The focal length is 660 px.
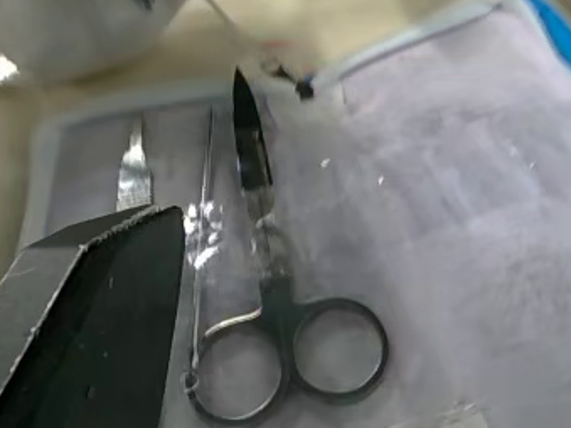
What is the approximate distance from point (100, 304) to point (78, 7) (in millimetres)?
184

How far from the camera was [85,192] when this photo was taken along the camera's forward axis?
0.202 metres

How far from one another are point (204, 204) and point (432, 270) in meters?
0.068

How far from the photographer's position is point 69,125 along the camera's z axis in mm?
230

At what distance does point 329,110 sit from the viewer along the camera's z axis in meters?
0.215

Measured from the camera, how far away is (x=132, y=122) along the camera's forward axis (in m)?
0.226

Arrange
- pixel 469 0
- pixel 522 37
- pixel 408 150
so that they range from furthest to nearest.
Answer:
pixel 469 0
pixel 522 37
pixel 408 150

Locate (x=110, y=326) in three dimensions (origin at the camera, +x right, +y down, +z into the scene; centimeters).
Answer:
(-1.8, 1.2, 7.1)

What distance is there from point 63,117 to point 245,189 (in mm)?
84

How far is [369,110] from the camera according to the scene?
0.694ft

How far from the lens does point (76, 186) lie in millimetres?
205

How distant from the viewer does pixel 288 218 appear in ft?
0.591

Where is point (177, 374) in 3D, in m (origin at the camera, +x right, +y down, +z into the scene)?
(-0.024, 0.035, 0.150)

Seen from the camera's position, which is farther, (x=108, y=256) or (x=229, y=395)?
(x=229, y=395)

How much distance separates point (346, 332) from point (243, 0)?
197mm

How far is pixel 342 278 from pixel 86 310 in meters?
0.101

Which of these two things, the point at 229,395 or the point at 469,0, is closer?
the point at 229,395

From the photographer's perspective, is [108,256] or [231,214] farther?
[231,214]

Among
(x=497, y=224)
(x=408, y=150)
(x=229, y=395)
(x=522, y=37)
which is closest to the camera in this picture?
(x=229, y=395)

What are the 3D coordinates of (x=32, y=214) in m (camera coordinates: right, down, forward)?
(-0.073, 0.000, 0.198)

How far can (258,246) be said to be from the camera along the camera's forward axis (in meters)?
0.174

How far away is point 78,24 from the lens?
229 millimetres

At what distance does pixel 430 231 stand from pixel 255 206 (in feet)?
0.161
